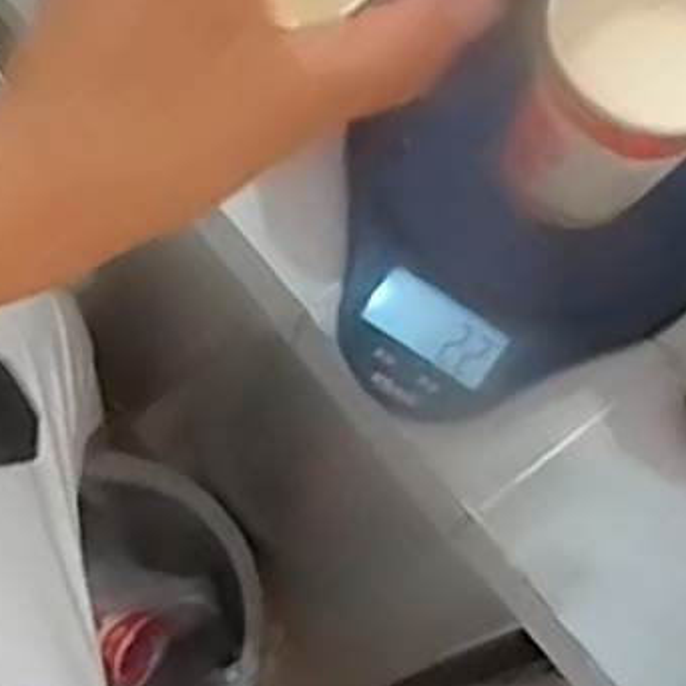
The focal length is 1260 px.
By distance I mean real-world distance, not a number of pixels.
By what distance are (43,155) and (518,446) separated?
0.773ft

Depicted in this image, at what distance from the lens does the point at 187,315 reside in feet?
3.230

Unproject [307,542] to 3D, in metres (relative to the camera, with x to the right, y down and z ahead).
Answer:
(-0.029, 0.161, 1.004)

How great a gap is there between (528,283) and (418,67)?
0.563 ft

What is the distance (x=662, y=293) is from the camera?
480 mm

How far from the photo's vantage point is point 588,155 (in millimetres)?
409

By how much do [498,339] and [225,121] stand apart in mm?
189

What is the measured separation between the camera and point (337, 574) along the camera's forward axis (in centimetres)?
96.3

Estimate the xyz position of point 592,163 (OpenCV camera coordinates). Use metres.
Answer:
(0.078, -0.056, 0.411)

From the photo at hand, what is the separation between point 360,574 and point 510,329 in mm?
501

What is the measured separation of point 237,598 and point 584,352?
0.561 meters

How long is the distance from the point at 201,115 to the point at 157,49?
1.8 cm

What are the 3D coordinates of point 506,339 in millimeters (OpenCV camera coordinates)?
(59, 0, 464)

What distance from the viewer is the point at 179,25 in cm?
28.4

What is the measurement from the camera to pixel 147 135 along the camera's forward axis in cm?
29.3

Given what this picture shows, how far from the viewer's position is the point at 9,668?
55.2 centimetres

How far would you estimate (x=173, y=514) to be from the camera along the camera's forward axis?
3.161 ft

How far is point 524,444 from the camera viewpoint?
0.468 meters
